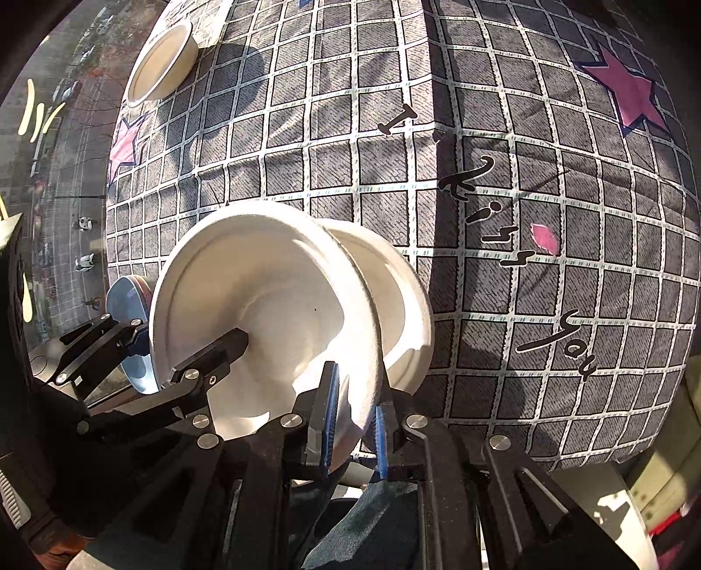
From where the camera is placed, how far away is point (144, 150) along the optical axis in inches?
9.39

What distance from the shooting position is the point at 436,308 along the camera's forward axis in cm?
17.9

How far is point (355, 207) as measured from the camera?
186 millimetres

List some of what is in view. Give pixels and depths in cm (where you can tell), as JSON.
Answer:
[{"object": "white bowl", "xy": [262, 316]}, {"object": "grey checked tablecloth", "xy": [547, 307], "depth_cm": 16.2}]

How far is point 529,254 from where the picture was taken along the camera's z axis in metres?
0.16

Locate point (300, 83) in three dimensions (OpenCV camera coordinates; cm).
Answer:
(-4.5, -18.7, 17.7)

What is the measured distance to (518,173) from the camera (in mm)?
150

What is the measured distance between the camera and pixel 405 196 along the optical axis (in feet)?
0.56

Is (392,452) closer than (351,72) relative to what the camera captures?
Yes

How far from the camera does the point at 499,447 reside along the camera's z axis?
63mm

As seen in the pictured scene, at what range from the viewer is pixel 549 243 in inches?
6.03

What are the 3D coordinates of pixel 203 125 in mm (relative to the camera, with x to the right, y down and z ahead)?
(-155, -180, 207)

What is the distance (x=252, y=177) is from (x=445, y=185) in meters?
0.16

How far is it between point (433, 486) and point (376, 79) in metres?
0.24

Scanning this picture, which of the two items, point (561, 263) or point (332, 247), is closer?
point (332, 247)

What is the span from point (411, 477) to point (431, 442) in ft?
0.04

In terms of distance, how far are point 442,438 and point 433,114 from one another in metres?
0.19

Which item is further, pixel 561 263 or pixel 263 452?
pixel 561 263
